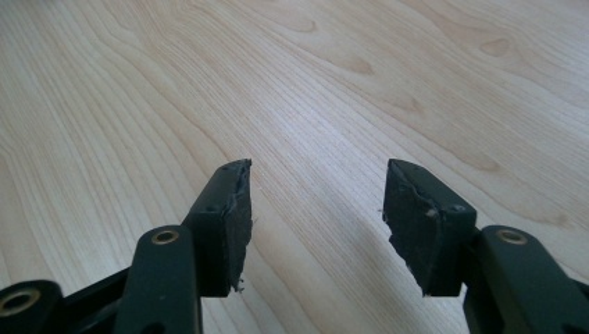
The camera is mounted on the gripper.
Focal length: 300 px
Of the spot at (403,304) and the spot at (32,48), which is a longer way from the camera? My answer is the spot at (32,48).
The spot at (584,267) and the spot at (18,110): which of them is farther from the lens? The spot at (18,110), by depth.
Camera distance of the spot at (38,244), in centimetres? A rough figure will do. Approximately 17 cm.
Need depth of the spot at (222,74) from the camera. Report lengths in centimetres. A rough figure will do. Maybe 19 cm.
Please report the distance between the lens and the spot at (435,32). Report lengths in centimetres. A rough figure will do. It's 18 cm away.
